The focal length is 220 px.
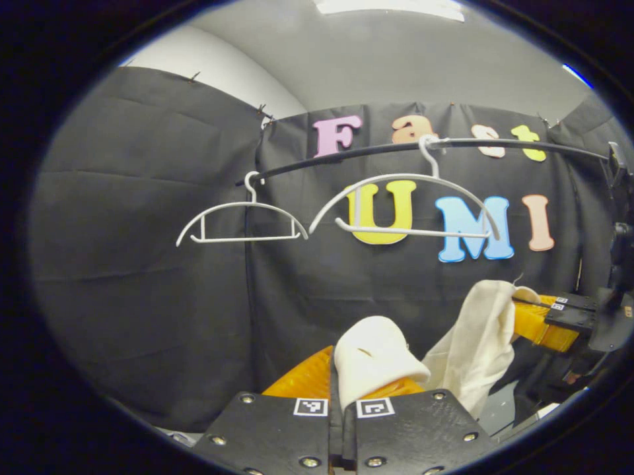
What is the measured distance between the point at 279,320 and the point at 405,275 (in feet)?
1.99

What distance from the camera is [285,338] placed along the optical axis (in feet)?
2.90

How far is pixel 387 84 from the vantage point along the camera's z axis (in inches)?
56.91

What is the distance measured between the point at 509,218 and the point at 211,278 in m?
1.28

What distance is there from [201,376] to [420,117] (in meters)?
1.67

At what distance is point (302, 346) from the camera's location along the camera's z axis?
33.56 inches

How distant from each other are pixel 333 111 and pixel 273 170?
0.77 m

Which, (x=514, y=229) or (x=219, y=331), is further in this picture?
(x=219, y=331)

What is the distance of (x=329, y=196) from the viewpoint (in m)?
0.89

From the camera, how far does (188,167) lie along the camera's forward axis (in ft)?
2.41

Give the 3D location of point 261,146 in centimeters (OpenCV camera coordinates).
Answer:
(-32.9, -58.3, 107.3)

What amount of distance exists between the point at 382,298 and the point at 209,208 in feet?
2.74

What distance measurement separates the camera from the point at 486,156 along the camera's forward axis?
2.067 ft

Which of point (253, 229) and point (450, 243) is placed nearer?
point (450, 243)

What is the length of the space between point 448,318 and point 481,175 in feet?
2.27

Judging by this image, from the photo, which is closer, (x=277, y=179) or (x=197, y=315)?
(x=197, y=315)

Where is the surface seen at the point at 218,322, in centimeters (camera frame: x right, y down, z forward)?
(-44.3, 41.6, 79.2)

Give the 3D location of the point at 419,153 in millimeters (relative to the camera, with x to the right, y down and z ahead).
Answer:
(427, -416, 762)

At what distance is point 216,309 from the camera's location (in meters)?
0.80

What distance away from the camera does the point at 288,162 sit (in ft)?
3.25

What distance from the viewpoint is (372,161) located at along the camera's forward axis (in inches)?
32.97
